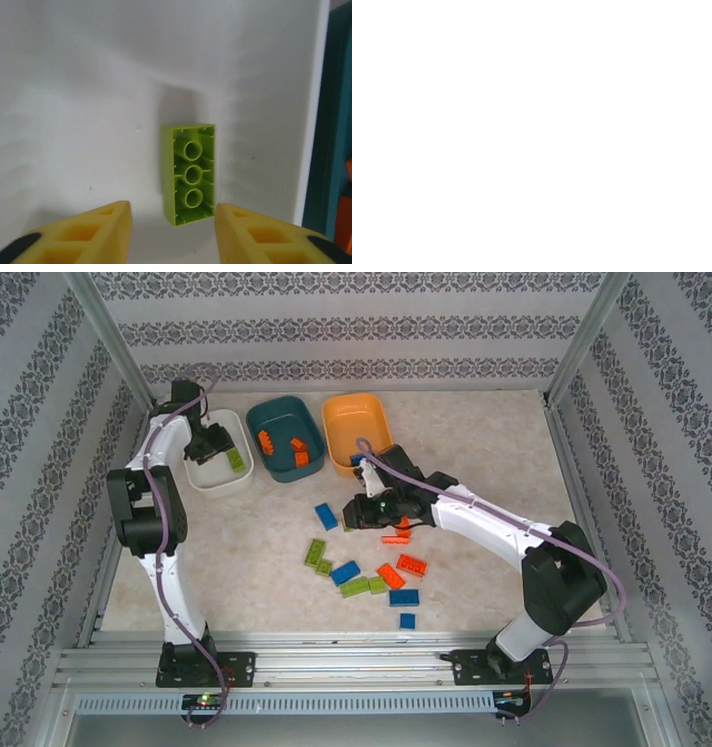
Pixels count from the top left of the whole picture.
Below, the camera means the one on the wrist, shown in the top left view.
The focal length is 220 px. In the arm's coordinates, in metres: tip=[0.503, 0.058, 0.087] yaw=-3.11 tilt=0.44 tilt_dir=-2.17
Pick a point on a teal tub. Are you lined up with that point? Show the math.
Teal tub: pixel (335, 110)
Going straight down, the gripper lands at: (149, 172)
Offset right in the picture: about 0.088 m
Offset up in the picture: about 0.044 m
Picture right, in the arm's axes = (cos(yaw), sin(yaw)) = (cos(-3.11), sin(-3.11)) = (-1.000, -0.032)
Picture up, in the arm's axes = (-sin(yaw), cos(yaw)) = (0.032, -1.000)
Move = offset right * picture right + offset up * picture up = 0.088 * (-1.000, -0.032) + 0.044 * (0.032, -1.000) = (-0.087, -0.047) m
Goal = tip + move = (0.503, 0.058) + (-0.087, -0.047) = (0.416, 0.011) m
Distance to move = sqrt((-0.087)^2 + (-0.047)^2) = 0.099 m
Lined up (within 0.02 m)? 0.099 >= 0.02, so no
